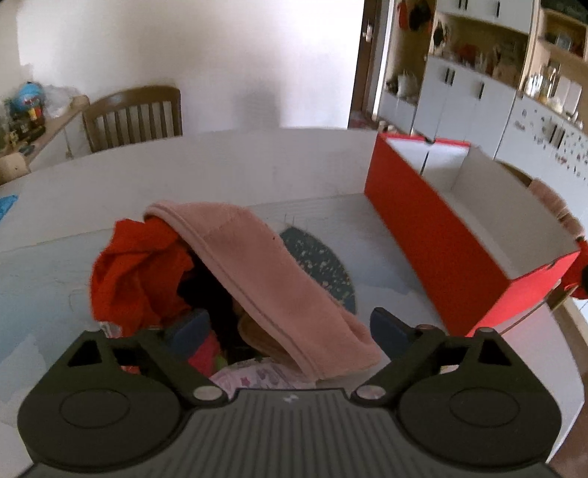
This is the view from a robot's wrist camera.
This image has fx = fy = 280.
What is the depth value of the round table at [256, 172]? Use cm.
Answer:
roughly 47cm
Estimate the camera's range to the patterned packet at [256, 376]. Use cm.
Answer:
roughly 19cm
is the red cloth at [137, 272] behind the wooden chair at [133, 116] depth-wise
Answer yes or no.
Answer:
no
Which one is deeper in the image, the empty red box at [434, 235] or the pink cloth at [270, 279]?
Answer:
the empty red box
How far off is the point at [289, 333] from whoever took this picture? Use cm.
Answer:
roughly 19cm
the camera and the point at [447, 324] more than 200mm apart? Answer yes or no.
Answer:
yes
